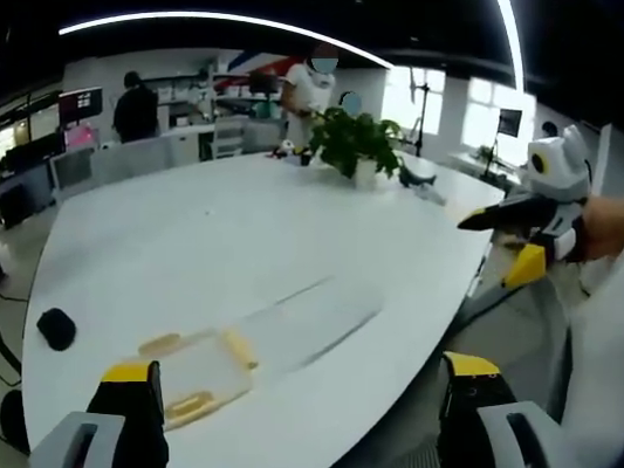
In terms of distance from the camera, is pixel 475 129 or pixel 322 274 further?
pixel 475 129

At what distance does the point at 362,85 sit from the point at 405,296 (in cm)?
681.3

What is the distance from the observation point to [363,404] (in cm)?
23.4

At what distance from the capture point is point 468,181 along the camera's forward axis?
4.753 ft

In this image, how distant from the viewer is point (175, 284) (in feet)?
1.22

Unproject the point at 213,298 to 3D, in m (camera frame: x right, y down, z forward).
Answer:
(-0.154, 0.101, 0.359)

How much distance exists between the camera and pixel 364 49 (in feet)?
15.15

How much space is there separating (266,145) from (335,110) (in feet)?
8.04

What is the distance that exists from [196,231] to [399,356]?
0.49 m

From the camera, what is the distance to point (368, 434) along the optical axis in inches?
7.98

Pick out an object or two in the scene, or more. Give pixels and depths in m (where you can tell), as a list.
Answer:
- clear box (191,374)
- big white tabletop (212,246): 0.487 m
- green plant (355,146): 0.838 m

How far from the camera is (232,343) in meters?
0.29

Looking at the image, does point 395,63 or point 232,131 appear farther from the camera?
point 395,63

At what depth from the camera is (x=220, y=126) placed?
106.41 inches

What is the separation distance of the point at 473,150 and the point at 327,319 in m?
5.86

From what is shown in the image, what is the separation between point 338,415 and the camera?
22.0cm

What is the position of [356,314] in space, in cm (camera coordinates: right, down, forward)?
(7.0, 12.3, 36.6)
